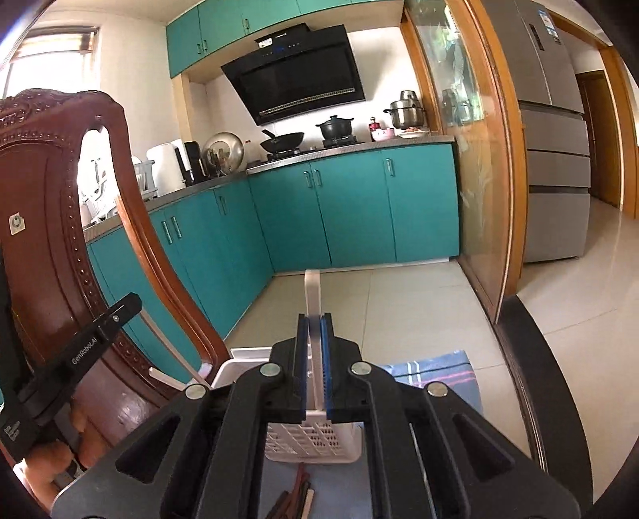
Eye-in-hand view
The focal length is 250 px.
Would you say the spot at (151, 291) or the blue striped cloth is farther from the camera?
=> The spot at (151, 291).
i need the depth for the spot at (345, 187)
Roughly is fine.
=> Approximately 139 cm.
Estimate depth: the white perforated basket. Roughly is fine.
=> Approximately 21 cm.
